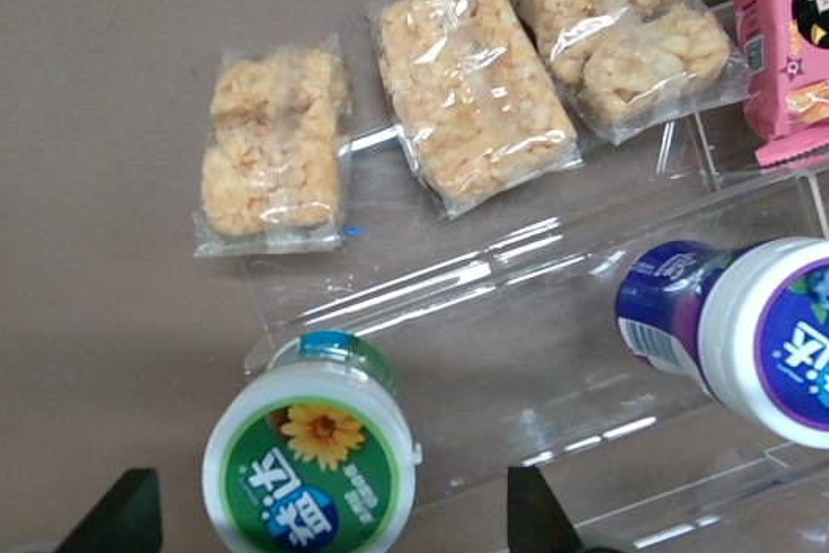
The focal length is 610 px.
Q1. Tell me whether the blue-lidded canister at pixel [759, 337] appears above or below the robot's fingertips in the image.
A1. above

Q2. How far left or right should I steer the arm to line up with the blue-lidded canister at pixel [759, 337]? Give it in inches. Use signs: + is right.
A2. 4.2

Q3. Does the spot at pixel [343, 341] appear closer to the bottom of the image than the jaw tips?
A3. no

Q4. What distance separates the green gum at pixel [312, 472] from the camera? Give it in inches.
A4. 6.0

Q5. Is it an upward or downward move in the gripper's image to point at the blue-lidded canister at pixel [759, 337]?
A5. up

